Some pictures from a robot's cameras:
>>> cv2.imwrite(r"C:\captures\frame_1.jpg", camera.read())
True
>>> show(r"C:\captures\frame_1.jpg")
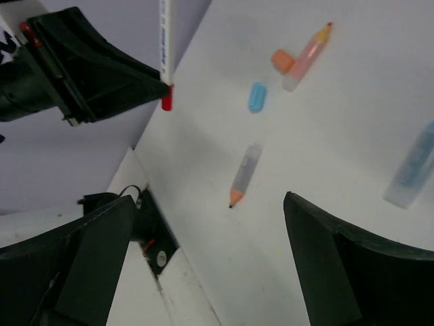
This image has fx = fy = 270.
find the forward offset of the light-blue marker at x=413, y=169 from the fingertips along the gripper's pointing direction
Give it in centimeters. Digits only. 7.6
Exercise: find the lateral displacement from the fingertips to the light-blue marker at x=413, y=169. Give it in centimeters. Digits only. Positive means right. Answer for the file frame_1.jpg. 19.0
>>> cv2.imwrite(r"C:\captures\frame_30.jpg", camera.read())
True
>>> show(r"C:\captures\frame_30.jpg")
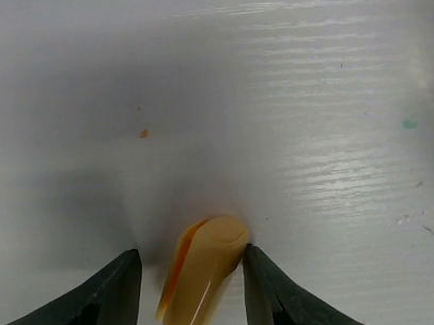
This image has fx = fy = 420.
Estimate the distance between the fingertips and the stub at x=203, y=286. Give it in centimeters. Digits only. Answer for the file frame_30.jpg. 1.2
